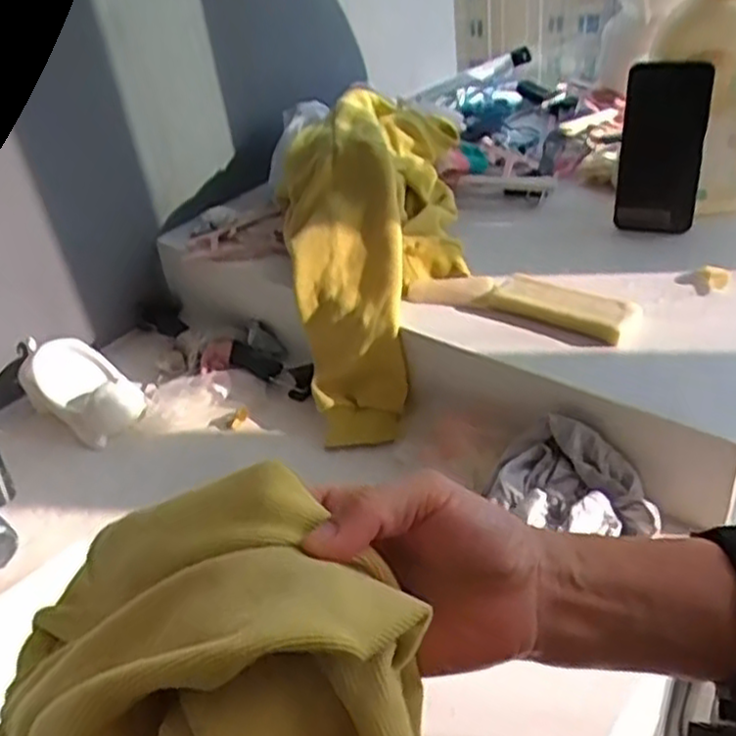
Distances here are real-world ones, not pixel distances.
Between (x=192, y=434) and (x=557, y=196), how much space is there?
20.04 inches

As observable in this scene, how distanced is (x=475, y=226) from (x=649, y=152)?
234mm

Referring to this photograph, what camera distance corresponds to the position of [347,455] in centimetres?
73.3

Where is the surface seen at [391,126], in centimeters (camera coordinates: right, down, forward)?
(2.7, -28.0, 88.4)

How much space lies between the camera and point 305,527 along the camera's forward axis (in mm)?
293

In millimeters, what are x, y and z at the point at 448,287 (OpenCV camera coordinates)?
(81, -81, 763)

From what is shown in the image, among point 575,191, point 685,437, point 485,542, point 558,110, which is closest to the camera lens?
point 485,542

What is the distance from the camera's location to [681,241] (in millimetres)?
829

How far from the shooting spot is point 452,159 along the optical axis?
94.1cm

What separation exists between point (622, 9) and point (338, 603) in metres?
1.151

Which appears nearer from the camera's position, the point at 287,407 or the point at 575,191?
the point at 287,407

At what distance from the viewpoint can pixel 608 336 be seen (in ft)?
2.190

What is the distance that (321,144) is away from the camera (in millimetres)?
851

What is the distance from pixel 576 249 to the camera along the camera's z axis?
3.033ft

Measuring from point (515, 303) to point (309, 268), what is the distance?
0.214 meters

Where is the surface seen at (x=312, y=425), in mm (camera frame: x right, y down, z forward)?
(-56, 58, 771)

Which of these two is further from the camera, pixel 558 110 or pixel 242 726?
pixel 558 110

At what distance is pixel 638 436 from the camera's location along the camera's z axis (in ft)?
2.008

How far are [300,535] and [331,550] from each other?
17mm

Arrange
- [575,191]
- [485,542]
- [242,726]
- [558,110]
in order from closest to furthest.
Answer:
[242,726] < [485,542] < [575,191] < [558,110]

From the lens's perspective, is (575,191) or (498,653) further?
(575,191)

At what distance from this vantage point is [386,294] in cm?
75.2

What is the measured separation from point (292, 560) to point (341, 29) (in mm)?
974
